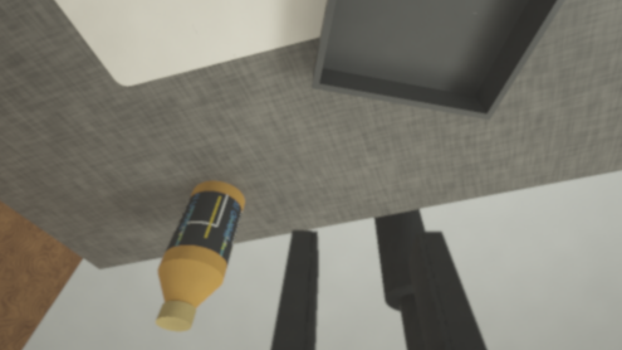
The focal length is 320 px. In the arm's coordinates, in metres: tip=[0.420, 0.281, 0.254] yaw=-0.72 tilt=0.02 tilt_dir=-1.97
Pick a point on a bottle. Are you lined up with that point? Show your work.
Bottle: pixel (199, 252)
Going straight down, the gripper lands at: (344, 29)
Error right in the image ≈ -0.134 m
Error up in the image ≈ -0.178 m
Image right, in the arm's axes = (cos(yaw), sin(yaw)) = (cos(-0.72), sin(-0.72)) = (0.752, -0.659)
Image up, in the arm's axes = (-sin(yaw), cos(yaw)) = (0.659, 0.752)
Move = error right × image right + error up × image up = -0.134 × (0.752, -0.659) + (-0.178) × (0.659, 0.752) = (-0.218, -0.046) m
New position = tip + move = (0.420, 0.281) + (-0.218, -0.046) = (0.202, 0.235) m
Length of the move = √((-0.218)² + (-0.046)²) = 0.223 m
Lined up (within 0.02 m)? 0.223 ≥ 0.02, so no
